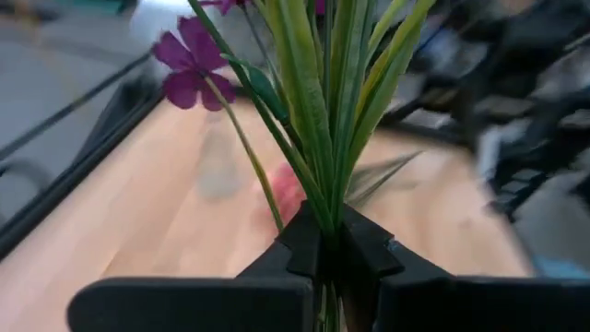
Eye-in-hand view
the spot at (x=36, y=21) rearward offset from the spot at (x=163, y=261) ... 2.448 m
range to the spot at (x=42, y=29) ... 2.739 m
the spot at (x=331, y=118) distance to camera ... 0.092 m
nearer item, the spot at (x=425, y=152) vs the spot at (x=109, y=52) ... the spot at (x=425, y=152)
the spot at (x=28, y=219) z-depth ... 0.377 m
Euclidean distance the spot at (x=109, y=52) to the spot at (x=331, y=118) ... 3.234 m
distance the spot at (x=36, y=21) to the spot at (x=42, y=29) ... 0.201 m
